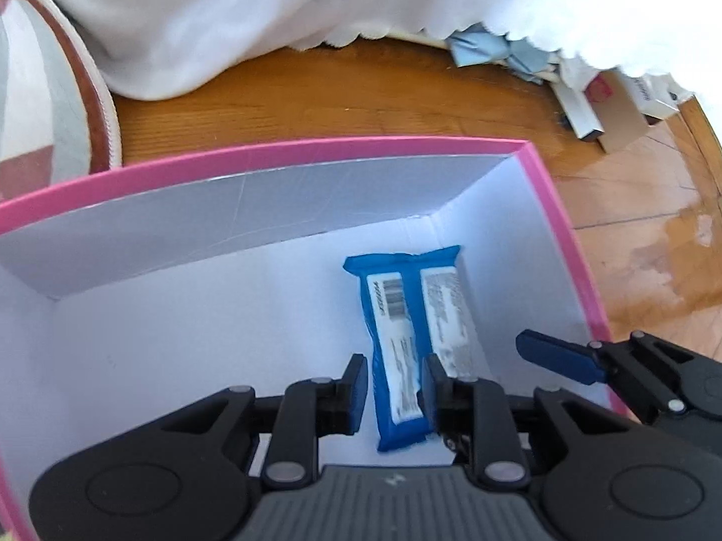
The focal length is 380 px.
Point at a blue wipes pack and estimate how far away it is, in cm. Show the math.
Pixel: (412, 300)
Edges: (401, 253), (420, 441)
Span in pixels = sqrt((420 - 401)^2 + (441 - 253)^2) = 189 px
Real span: about 11.9 cm
Depth = focal length * real span / span in pixels = 380 * 11.9 / 189 = 23.9 cm
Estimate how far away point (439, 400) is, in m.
0.104
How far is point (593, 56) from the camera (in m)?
0.228
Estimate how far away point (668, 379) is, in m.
0.132
